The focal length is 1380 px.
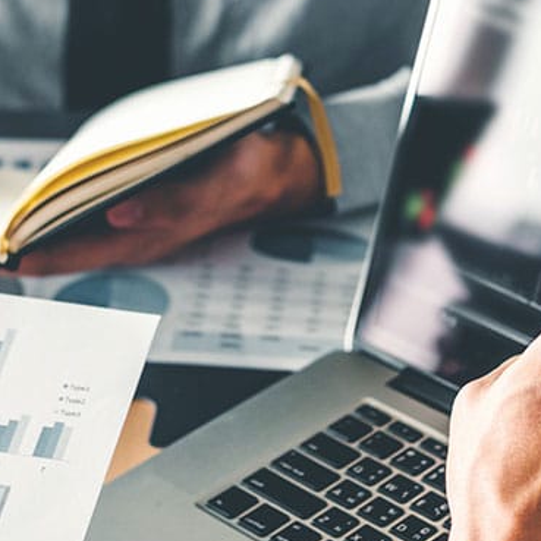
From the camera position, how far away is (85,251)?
0.96m

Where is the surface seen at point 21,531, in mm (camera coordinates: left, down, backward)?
(114, 120, -649)

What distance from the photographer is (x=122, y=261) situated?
37.9 inches

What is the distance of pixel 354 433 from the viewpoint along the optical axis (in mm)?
783

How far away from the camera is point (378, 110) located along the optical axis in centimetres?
109

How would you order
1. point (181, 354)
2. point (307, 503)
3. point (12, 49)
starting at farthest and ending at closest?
point (12, 49), point (181, 354), point (307, 503)

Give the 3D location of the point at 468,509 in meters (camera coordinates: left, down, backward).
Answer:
(-0.09, 0.11, -0.61)

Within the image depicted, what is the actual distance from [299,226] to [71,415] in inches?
14.5

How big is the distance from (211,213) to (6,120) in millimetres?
255

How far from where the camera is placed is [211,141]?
0.87 meters

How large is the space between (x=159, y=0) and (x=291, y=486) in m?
0.63

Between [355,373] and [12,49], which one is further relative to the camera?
[12,49]

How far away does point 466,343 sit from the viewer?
2.65 ft

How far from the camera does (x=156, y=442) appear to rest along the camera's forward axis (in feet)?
2.67

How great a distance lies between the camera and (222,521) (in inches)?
29.0

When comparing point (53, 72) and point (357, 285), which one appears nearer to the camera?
point (357, 285)

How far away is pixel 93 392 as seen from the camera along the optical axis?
704 mm

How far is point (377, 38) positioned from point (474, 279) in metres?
0.58

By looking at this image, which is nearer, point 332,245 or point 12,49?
point 332,245

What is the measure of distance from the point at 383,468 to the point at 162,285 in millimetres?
254

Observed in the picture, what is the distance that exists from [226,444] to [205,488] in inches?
1.5

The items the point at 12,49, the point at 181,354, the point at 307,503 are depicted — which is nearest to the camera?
the point at 307,503

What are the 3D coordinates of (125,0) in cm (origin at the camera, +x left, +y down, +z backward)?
(13, -25, -126)
